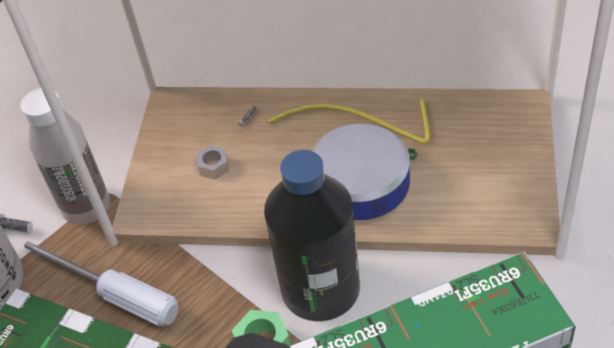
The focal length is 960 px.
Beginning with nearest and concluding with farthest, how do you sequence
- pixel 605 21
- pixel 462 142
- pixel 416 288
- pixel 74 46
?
pixel 605 21 < pixel 416 288 < pixel 462 142 < pixel 74 46

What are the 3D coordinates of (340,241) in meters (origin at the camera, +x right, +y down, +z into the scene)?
(0.024, 0.049, 0.692)

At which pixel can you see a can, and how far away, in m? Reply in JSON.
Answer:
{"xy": [367, 167], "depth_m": 0.794}

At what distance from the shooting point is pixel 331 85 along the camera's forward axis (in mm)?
925

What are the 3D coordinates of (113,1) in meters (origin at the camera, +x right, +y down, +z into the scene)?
(-0.209, -0.187, 1.039)

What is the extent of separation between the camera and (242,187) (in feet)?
2.752

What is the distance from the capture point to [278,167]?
2.786 ft

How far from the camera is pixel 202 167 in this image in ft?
2.756

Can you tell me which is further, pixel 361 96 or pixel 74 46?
pixel 74 46

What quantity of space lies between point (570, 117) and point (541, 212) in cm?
12.4

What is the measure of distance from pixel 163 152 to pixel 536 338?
444mm

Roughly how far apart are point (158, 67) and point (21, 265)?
257mm

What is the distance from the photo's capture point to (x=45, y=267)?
819mm

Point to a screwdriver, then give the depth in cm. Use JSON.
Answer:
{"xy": [122, 291], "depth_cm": 76.7}

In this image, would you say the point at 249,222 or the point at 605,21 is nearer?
the point at 605,21

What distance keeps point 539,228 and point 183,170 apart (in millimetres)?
312

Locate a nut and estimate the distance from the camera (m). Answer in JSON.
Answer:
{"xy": [263, 325], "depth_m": 0.750}

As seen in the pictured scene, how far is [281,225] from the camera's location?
2.237ft

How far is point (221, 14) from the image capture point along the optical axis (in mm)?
1007

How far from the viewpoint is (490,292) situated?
1.803 feet
